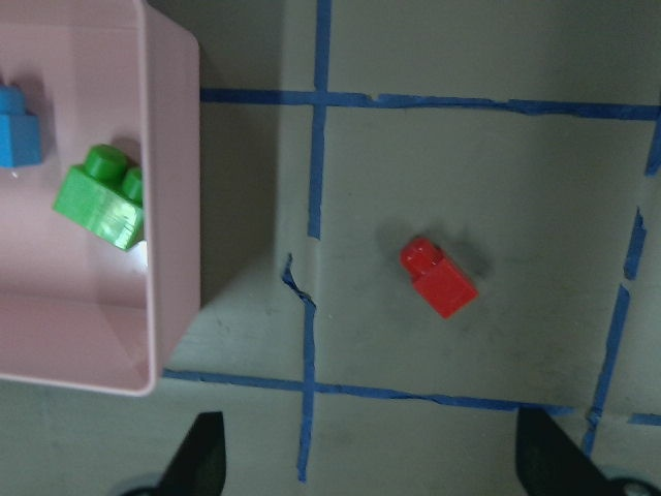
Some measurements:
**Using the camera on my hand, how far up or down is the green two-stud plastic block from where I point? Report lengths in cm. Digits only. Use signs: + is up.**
7.6

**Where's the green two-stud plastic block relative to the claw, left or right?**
left

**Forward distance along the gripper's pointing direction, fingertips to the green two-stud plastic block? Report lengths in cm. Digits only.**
18.6

